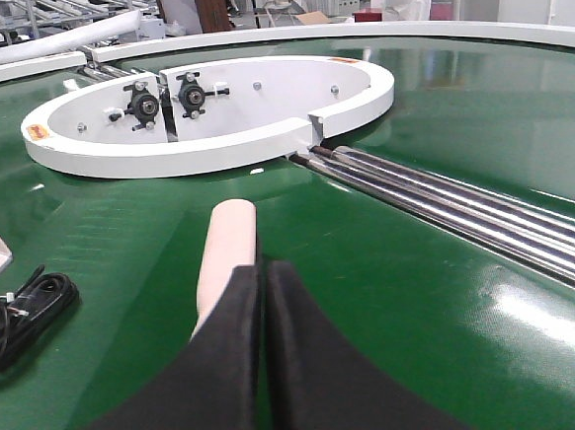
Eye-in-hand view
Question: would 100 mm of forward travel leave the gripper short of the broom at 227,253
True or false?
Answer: true

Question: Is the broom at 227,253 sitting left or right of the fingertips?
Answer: left

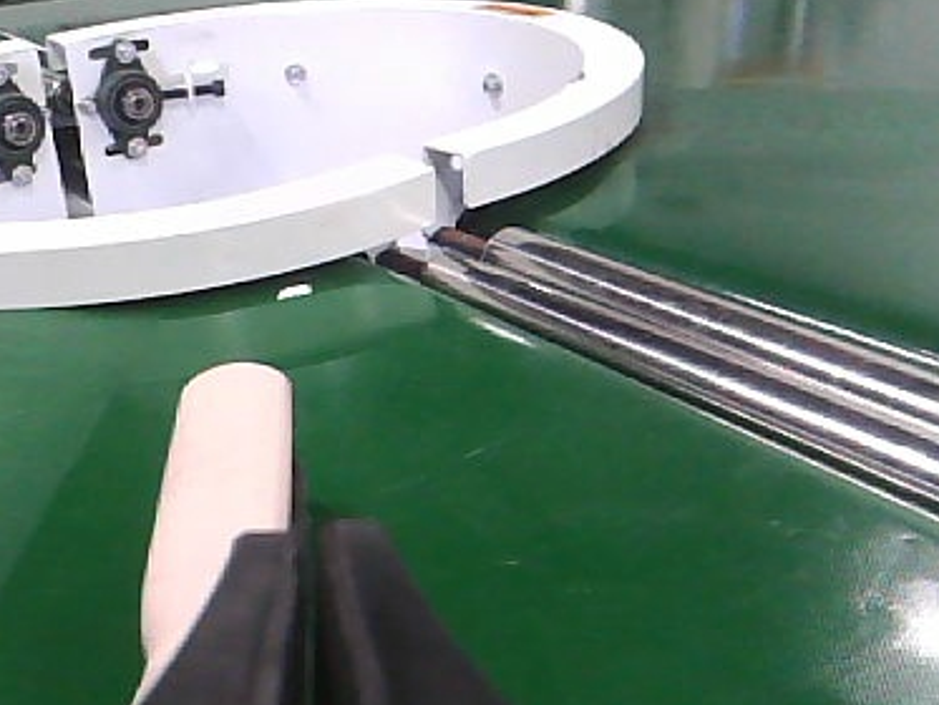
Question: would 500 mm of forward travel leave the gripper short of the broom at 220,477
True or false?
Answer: false

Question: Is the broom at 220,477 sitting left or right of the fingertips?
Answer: left

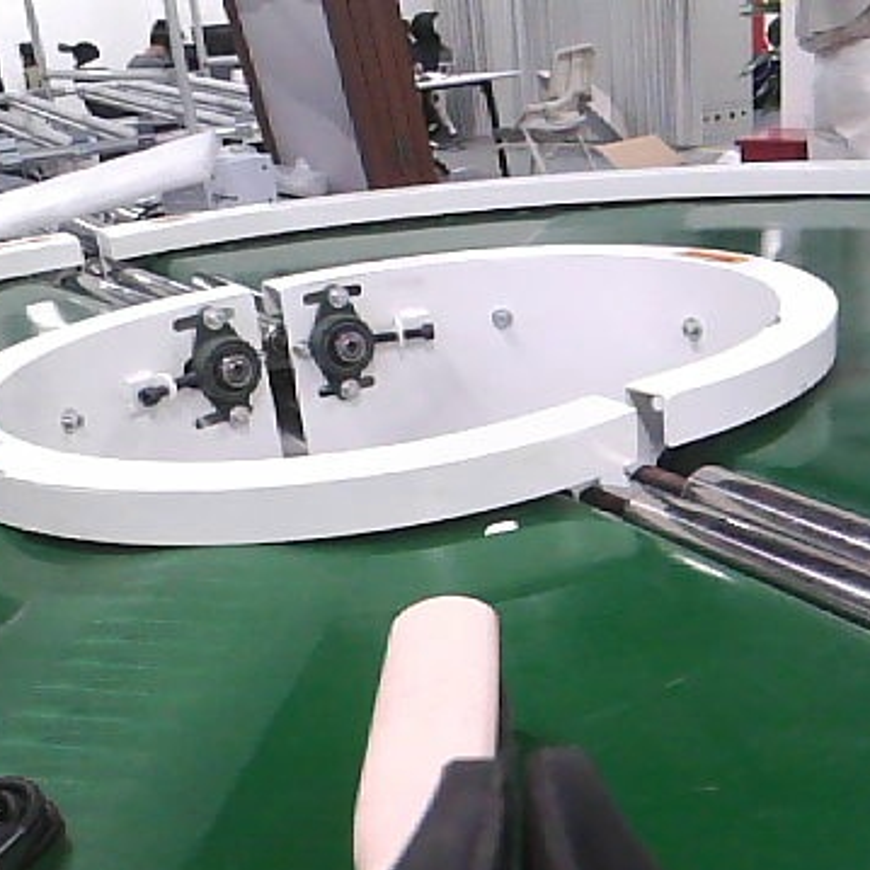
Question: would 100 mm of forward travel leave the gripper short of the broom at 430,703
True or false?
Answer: true

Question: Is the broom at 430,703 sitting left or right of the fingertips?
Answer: left

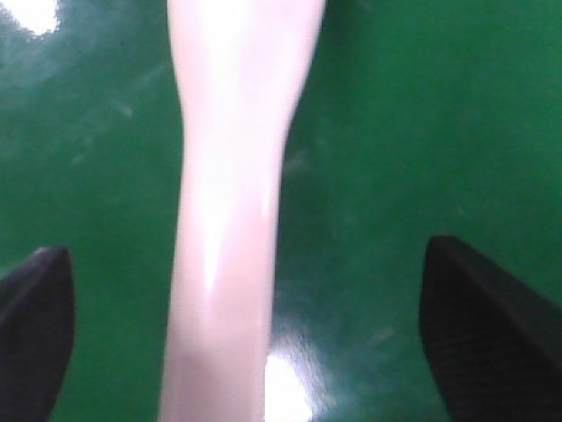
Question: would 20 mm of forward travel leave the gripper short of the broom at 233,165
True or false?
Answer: true

